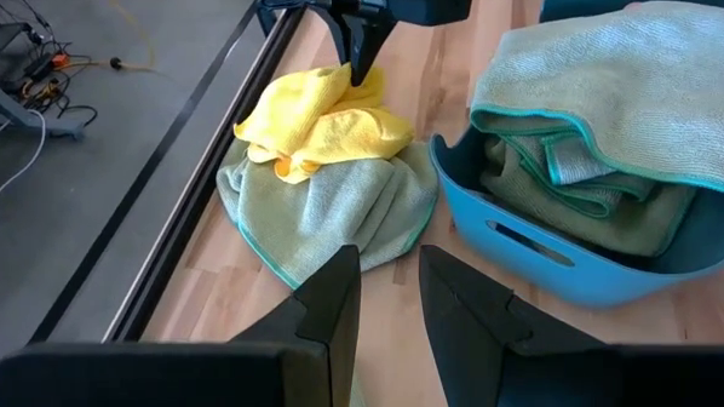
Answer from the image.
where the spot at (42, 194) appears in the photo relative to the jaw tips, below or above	Above.
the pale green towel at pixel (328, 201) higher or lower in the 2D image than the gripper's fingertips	Higher.
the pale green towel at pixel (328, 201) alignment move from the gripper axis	Left by 4 cm and down by 8 cm.
